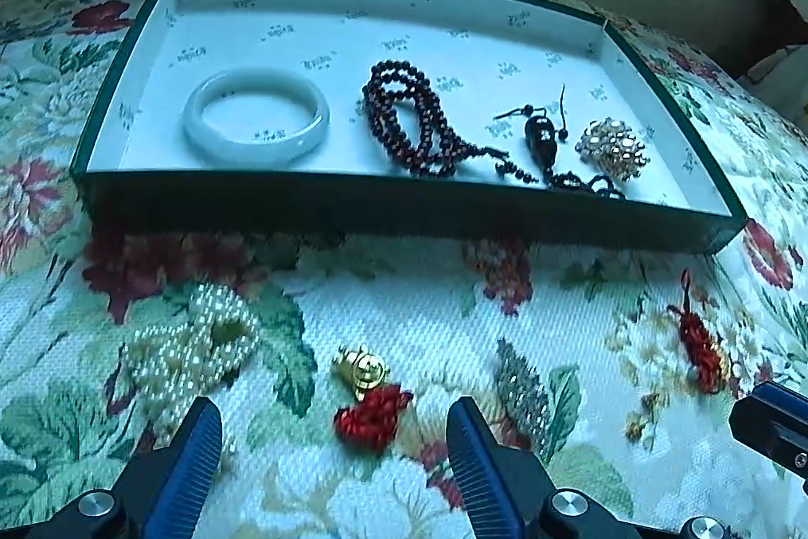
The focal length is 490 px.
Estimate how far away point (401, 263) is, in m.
0.193
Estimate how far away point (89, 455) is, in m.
0.137
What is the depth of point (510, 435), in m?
0.160
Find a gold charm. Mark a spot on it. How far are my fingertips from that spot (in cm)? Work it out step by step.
Where the fingertips would meet: pixel (333, 416), depth ≈ 13.1 cm
Gold charm: pixel (364, 371), depth ≈ 16.0 cm
Forward = object depth - fingertip depth = 16.0 - 13.1 = 2.9 cm
Right of the fingertips ≈ 1.0 cm
Down from the fingertips ≈ -0.7 cm
Total distance = sqrt(forward^2 + right^2 + down^2) = sqrt(2.9^2 + 1.0^2 + (-0.7)^2) = 3.1 cm
